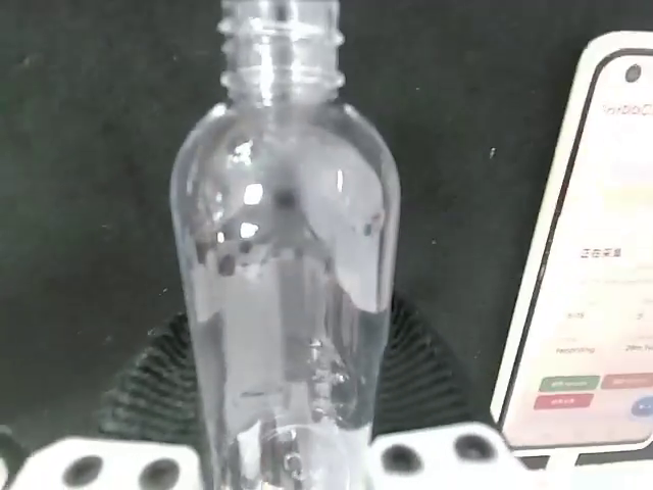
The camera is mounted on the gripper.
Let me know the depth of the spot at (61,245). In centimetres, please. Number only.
15.2

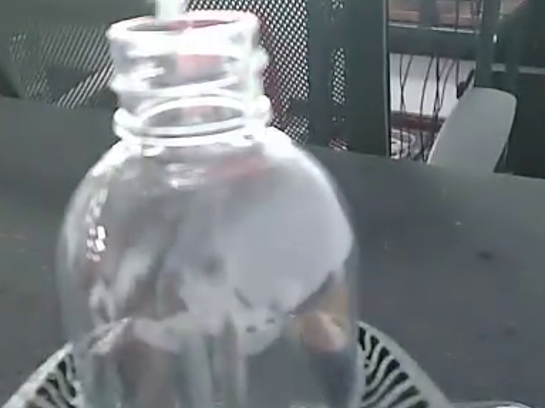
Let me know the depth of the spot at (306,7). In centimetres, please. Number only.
51.5

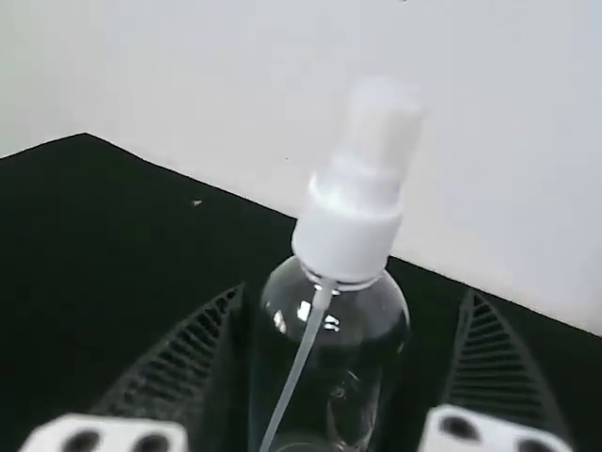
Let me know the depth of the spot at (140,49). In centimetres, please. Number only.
35.9

